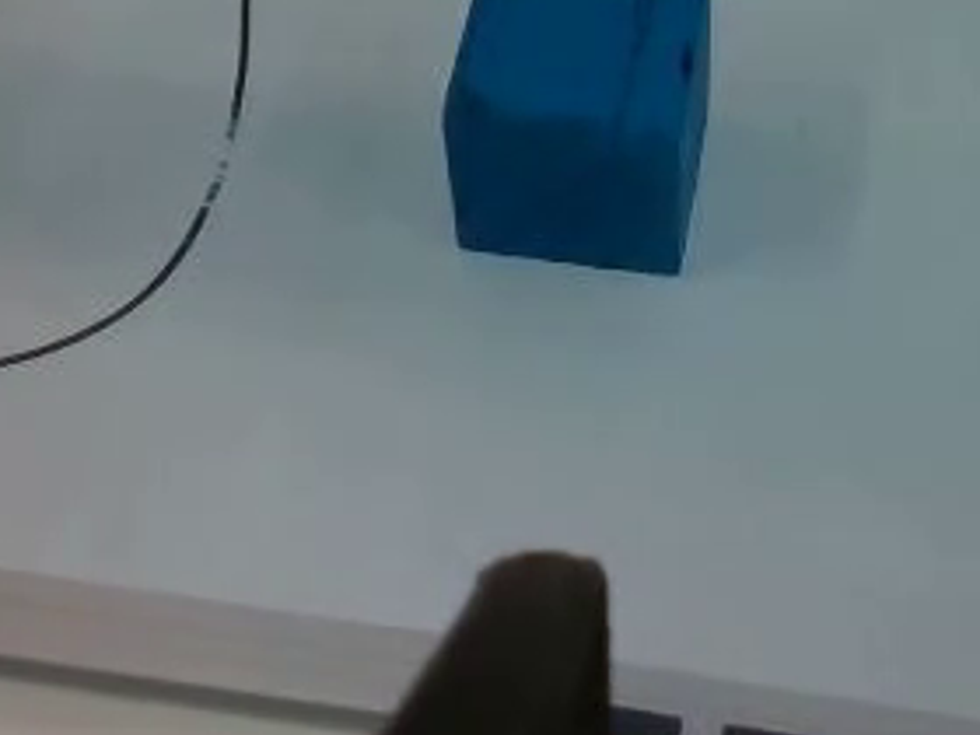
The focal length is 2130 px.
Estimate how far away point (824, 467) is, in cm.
43.9
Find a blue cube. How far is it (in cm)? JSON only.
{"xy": [579, 82], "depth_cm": 43.7}
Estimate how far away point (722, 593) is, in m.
0.421
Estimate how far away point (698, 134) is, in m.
0.464
